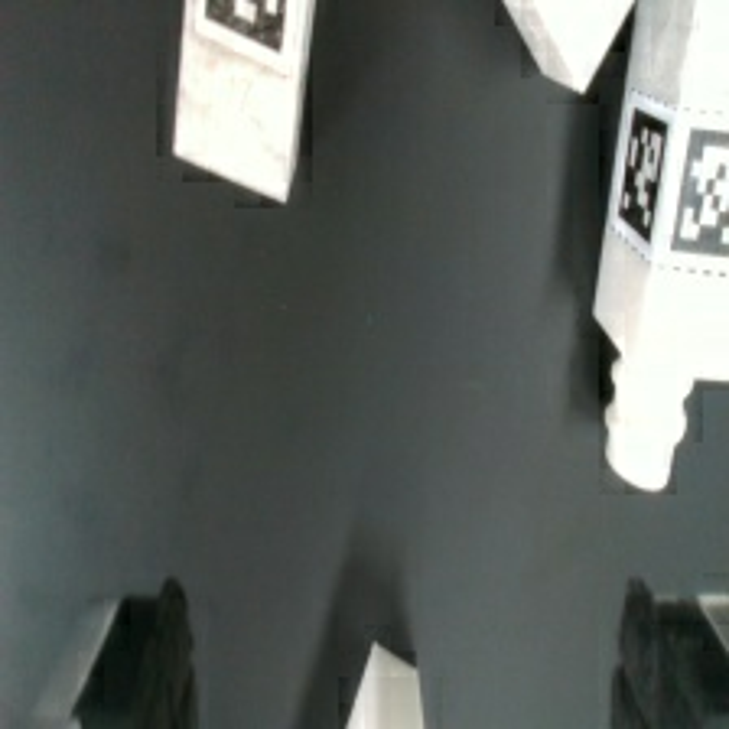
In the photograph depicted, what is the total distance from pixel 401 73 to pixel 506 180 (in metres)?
0.04

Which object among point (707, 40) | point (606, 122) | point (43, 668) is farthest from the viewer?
point (43, 668)

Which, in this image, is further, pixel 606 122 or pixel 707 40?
pixel 606 122

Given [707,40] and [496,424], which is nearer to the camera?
[707,40]

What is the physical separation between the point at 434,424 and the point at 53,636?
0.515ft

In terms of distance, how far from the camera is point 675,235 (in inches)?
6.09

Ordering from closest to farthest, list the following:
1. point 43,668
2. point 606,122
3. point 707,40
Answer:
point 707,40 → point 606,122 → point 43,668

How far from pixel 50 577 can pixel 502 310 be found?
18.0 cm

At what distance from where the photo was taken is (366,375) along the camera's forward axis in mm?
187

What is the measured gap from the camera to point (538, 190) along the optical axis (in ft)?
0.58

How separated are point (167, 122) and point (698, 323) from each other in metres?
0.17

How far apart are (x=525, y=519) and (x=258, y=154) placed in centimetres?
13.1

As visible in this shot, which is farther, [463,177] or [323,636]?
[323,636]

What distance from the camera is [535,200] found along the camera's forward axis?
0.18m

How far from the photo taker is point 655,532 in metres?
0.21

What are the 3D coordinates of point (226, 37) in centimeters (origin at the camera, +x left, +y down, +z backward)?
(3.7, -4.6, -13.1)

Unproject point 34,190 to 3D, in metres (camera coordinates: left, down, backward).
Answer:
(0.109, -0.031, -0.167)

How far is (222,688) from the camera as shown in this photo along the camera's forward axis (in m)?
0.21

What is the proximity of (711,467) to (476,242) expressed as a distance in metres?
0.11

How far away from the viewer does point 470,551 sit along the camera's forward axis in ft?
0.68

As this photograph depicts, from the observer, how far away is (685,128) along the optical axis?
0.15 metres

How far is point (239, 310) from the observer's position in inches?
7.06

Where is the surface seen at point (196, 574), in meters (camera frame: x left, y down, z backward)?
(0.067, 0.047, -0.201)
